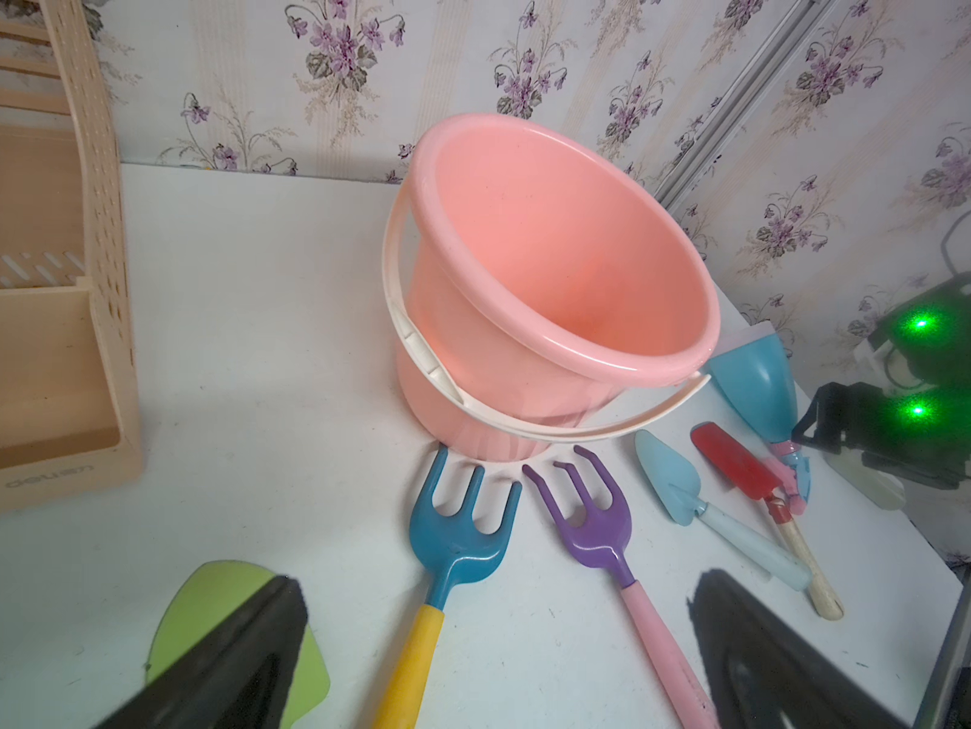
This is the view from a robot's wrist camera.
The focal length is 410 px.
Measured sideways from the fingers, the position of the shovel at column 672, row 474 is 18 cm to the right.
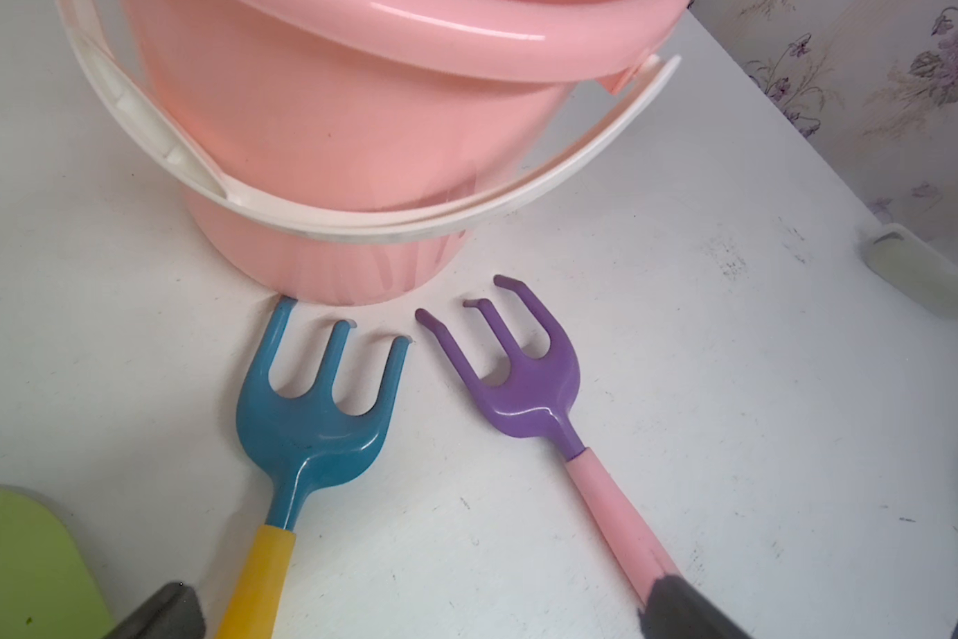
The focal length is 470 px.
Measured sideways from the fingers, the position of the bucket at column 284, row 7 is 3 cm to the left.
